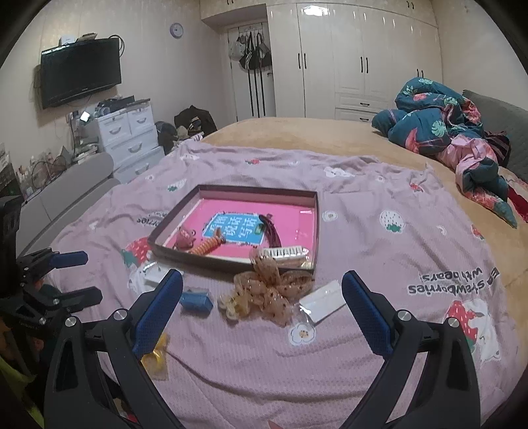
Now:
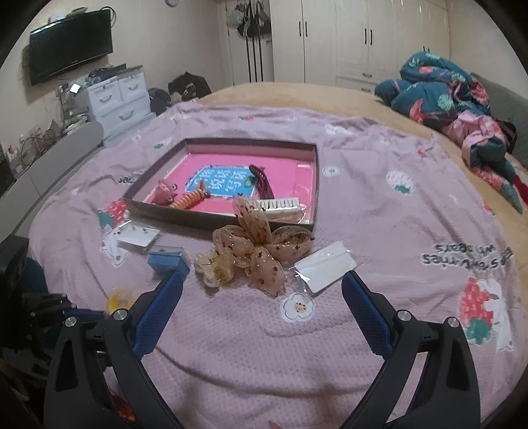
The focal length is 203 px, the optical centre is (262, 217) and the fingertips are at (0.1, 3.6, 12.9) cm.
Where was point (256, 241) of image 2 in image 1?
[267, 283]
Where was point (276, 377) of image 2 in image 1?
[286, 387]
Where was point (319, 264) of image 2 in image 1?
[319, 299]
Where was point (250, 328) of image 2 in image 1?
[265, 350]
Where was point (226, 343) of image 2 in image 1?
[246, 362]
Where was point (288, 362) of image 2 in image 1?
[295, 375]
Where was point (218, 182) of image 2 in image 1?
[232, 229]
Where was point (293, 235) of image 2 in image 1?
[297, 278]
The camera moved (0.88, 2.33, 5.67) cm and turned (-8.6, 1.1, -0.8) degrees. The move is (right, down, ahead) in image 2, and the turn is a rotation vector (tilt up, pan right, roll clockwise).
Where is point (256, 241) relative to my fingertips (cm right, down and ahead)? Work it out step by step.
Same point in image 1: (267, 283)
Lens distortion: too large to triangulate
Estimated depth: about 22.1 cm
Right of the camera = (x - centre x) * depth / focal length = (256 - 262) * 22.1 / 203 = -0.7 cm
Down from the camera = (y - centre y) * depth / focal length = (241 - 217) * 22.1 / 203 = 2.6 cm
From the fingertips = (right, down, depth) - fingertips = (-0.7, 2.6, 22.1) - (0.1, 3.6, 12.9) = (-0.8, -1.0, 9.2) cm
Would the fingertips close on that exact spot? no
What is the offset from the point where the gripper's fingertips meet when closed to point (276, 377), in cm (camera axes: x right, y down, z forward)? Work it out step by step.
Same point in image 1: (286, 387)
Lens distortion: too large to triangulate
Estimated depth: about 13.4 cm
Right of the camera: about 1.2 cm
Down from the camera: about 13.8 cm
From the fingertips = (right, down, depth) - fingertips = (1.2, 13.8, 13.4) - (0.1, 3.6, 12.9) = (1.1, 10.2, 0.5) cm
Would the fingertips close on that exact spot? no
